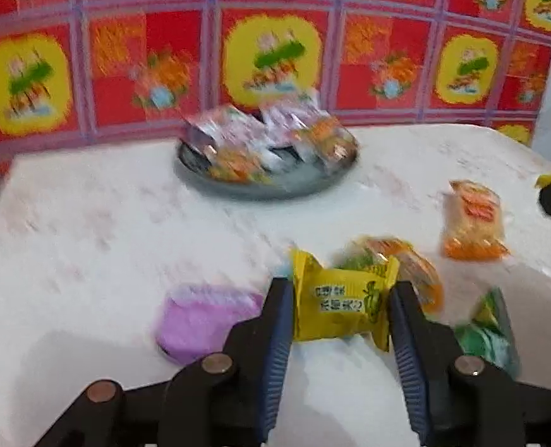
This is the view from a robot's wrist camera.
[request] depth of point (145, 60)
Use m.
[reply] 0.378 m
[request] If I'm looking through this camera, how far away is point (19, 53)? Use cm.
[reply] 32.8 cm
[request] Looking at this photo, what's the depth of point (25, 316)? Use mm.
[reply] 201 mm
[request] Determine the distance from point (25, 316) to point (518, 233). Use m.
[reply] 0.376 m
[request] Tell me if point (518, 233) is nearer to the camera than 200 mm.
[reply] No
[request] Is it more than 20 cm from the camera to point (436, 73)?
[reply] Yes
